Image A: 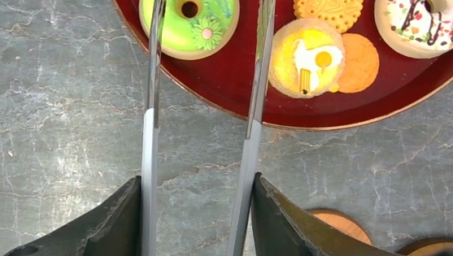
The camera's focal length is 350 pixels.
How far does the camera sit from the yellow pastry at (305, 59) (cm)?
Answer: 23.2 cm
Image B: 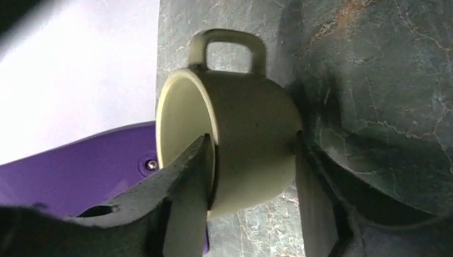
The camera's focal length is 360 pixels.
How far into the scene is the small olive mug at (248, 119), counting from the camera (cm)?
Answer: 14.0 cm
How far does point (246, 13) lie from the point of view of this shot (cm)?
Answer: 21.1 cm
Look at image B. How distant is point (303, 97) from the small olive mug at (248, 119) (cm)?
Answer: 4.0 cm
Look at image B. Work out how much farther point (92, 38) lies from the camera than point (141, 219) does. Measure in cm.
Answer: 35.5 cm
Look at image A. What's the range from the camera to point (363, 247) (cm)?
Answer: 7.8 cm
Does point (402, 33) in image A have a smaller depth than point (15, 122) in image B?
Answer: yep
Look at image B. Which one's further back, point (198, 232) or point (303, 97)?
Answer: point (303, 97)
